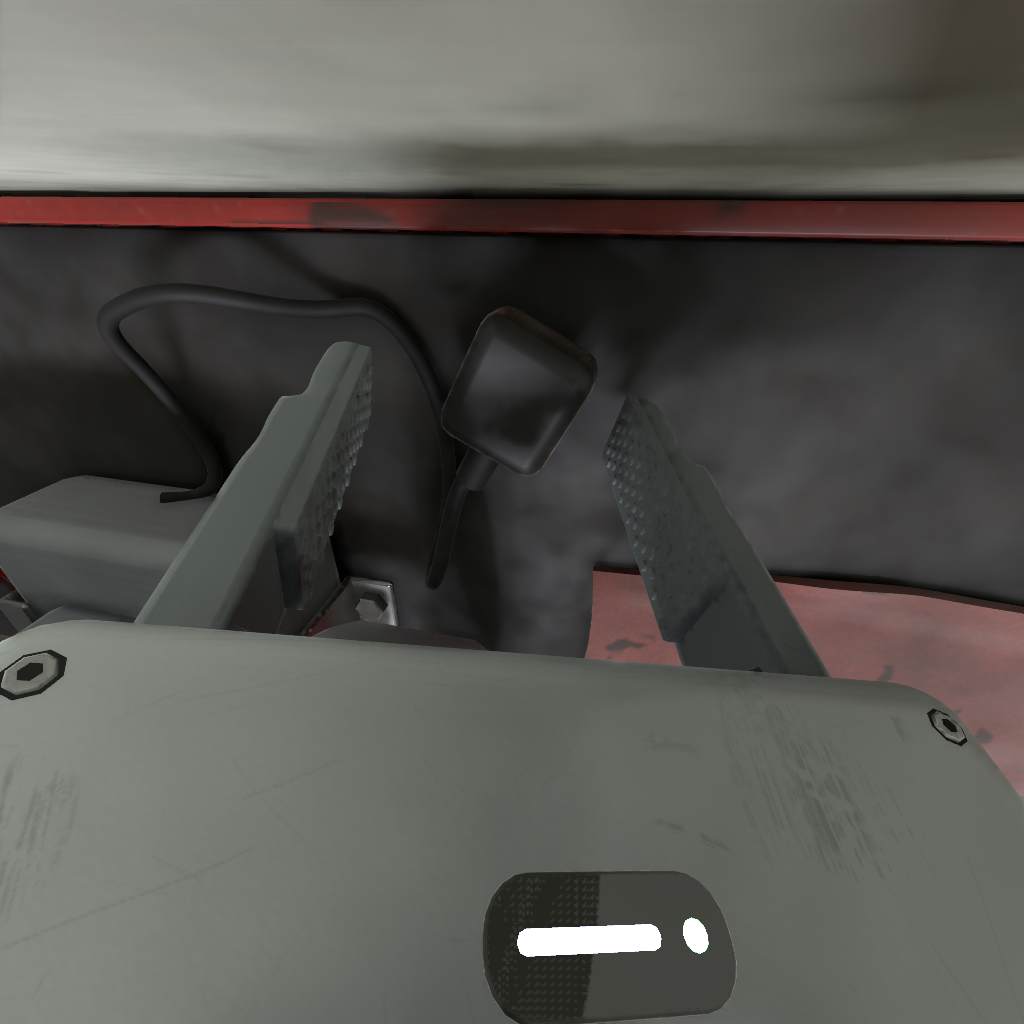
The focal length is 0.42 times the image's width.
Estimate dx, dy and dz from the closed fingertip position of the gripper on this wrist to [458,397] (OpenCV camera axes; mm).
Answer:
(-11, 2, -8)

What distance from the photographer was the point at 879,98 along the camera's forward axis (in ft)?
0.101

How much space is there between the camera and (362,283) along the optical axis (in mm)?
165

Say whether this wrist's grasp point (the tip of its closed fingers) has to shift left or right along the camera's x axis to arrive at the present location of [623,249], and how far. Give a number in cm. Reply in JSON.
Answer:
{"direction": "right", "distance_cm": 3.9}

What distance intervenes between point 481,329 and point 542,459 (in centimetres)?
4.0

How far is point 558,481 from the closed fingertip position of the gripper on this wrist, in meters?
0.057

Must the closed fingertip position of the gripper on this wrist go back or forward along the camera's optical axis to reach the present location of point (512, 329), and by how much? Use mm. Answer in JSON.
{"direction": "back", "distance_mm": 19}

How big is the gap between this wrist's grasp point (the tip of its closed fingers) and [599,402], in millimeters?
45

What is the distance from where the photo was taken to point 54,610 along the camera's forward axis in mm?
213

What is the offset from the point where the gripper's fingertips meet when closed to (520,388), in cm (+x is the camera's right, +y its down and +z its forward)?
(0.7, 0.1, -1.4)

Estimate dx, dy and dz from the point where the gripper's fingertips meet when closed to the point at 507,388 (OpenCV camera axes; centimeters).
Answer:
(0.3, 0.1, -1.3)

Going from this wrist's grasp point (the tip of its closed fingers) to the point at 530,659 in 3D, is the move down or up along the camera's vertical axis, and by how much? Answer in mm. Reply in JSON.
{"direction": "down", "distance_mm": 51}

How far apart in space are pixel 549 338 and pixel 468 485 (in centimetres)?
5.3

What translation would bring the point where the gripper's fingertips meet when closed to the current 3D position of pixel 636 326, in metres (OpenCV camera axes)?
(0.045, -0.026, 0.011)

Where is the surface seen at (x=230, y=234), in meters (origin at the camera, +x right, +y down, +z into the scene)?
(-0.101, -0.099, 0.166)

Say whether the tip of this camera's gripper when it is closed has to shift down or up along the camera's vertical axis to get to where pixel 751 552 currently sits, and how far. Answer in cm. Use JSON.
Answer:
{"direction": "down", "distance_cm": 4.3}

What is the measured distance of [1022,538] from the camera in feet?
0.529

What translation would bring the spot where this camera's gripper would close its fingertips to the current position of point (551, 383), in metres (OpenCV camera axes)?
(0.015, 0.000, -0.016)

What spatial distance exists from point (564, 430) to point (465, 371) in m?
0.033

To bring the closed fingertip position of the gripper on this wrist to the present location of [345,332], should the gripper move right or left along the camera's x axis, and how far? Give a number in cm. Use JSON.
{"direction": "left", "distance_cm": 5.9}
